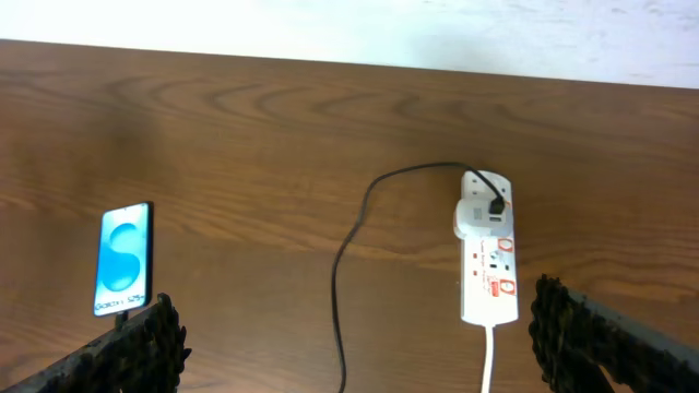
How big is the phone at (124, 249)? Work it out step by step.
True size ≈ 15.4 cm
Endpoints: (122, 310), (126, 206)
Size in the image = sqrt((126 - 122)^2 + (310 - 206)^2) = 104 px
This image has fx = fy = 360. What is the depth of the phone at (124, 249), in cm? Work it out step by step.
Distance from the camera = focal length * true size / size in the image = 360 * 15.4 / 104 = 53.3 cm
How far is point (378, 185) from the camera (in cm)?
53.7
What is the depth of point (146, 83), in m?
0.657
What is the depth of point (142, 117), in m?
0.623
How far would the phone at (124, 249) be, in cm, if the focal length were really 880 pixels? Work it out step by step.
Distance from the camera = focal length * true size / size in the image = 880 * 15.4 / 104 = 130.3 cm
